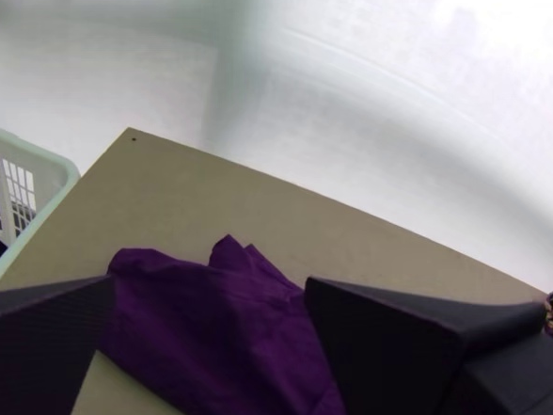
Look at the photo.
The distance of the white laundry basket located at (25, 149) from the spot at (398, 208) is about 63.9 cm.
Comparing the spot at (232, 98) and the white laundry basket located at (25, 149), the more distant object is the spot at (232, 98).
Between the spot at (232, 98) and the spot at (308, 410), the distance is 43.0 cm.
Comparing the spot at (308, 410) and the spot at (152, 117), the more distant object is the spot at (152, 117).
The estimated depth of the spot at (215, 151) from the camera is 54.8 cm.
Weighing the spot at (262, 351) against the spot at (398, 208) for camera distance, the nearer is the spot at (262, 351).
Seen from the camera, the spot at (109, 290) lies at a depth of 8.9 cm.
